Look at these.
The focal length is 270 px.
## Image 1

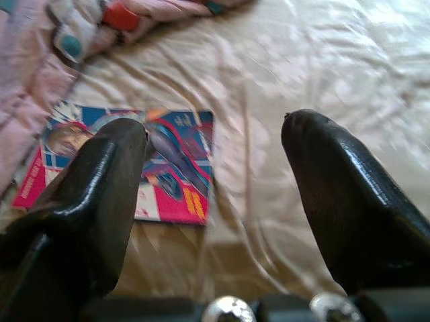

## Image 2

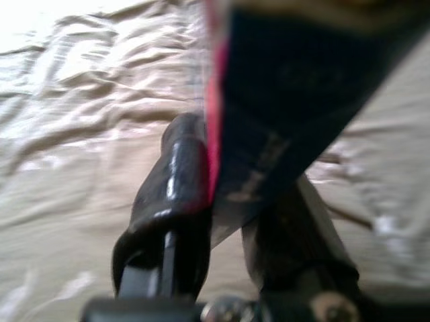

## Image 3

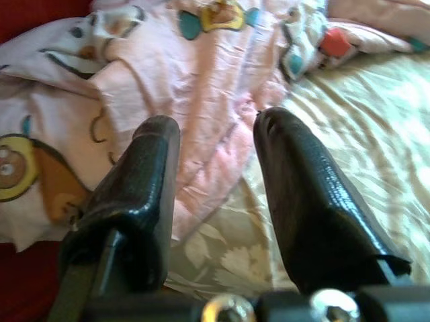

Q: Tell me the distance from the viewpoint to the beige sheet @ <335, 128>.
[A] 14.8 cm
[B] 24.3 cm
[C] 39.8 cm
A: C
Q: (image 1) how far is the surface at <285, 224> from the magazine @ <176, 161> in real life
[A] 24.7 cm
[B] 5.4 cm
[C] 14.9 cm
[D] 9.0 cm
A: C
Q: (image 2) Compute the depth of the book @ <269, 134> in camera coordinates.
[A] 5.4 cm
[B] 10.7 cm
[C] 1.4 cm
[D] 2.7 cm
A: A
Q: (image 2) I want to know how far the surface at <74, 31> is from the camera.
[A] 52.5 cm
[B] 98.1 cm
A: A
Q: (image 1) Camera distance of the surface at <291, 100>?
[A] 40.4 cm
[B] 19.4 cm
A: A
